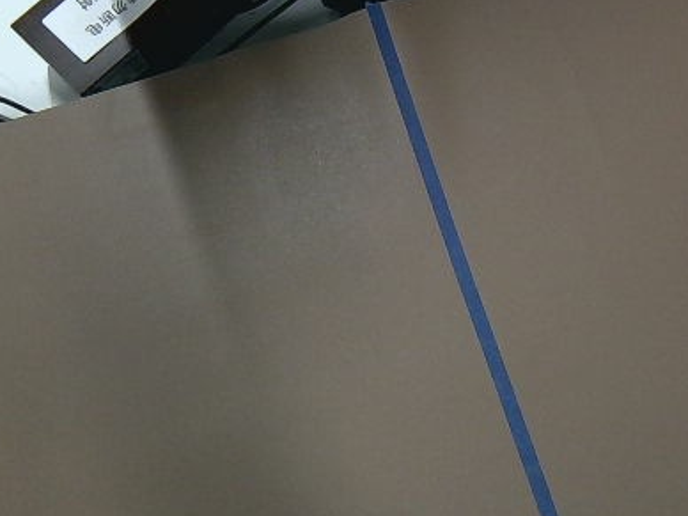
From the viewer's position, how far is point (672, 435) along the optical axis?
1.630ft

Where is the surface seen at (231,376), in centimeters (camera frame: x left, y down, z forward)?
(7.0, 7.4, 52.1)

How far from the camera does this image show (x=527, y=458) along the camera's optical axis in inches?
19.69

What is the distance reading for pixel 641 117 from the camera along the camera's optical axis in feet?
1.76

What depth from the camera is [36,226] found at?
1.793 ft

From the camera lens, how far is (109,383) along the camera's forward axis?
0.52 m

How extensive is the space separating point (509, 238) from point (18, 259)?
0.32 metres

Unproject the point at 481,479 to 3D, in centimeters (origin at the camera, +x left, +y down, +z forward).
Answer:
(-8.4, 13.4, 49.9)

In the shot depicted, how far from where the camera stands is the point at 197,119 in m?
0.55

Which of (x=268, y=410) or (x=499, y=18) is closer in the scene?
(x=268, y=410)

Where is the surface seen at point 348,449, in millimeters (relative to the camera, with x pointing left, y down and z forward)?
(-3, 117, 508)

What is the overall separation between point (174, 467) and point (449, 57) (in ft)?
1.05

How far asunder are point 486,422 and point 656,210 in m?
0.18

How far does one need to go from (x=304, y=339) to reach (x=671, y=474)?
0.24 m

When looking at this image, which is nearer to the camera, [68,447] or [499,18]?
[68,447]

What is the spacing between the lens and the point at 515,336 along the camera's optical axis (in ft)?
1.69

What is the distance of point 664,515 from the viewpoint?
489 mm

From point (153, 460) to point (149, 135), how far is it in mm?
209

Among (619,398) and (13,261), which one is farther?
(13,261)

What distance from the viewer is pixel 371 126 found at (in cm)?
54.6

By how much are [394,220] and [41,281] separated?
0.23 meters
